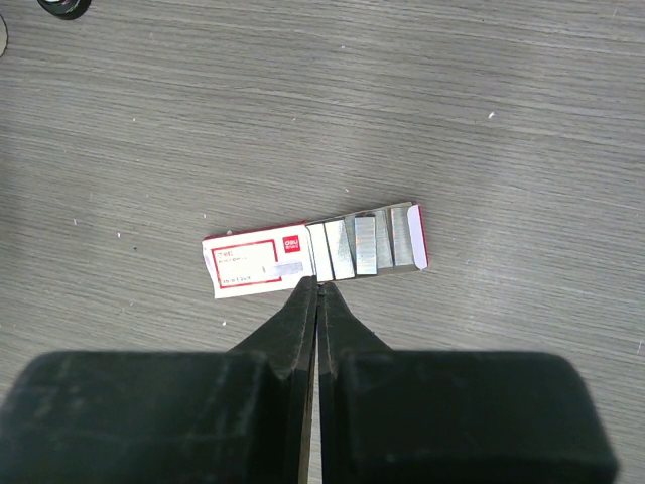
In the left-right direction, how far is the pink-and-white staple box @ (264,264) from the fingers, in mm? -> Left by 34 millimetres.
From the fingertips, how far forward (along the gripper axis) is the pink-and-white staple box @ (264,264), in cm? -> Approx. 6.3 centimetres.
